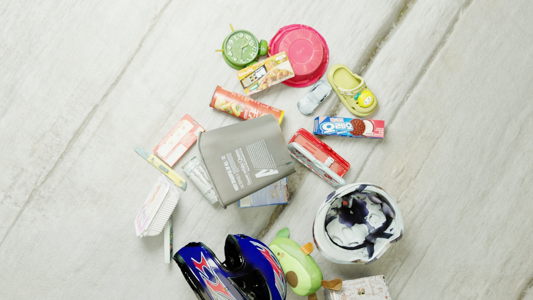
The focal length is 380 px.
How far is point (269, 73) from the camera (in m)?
1.089
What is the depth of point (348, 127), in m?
1.137
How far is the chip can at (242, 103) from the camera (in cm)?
113.3
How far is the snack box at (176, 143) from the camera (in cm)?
114.7
